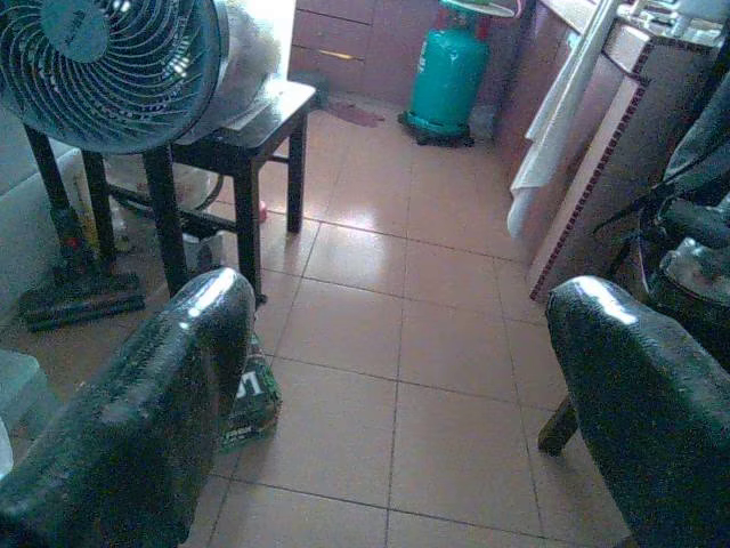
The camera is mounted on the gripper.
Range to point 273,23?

It's roughly 85.6 centimetres from the lens.

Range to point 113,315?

It's roughly 95.3 centimetres from the lens.

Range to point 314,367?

It's roughly 95.1 centimetres from the lens.

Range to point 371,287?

It's roughly 115.4 centimetres from the lens.

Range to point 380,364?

It's roughly 97.8 centimetres from the lens.

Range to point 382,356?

It's roughly 99.4 centimetres from the lens.

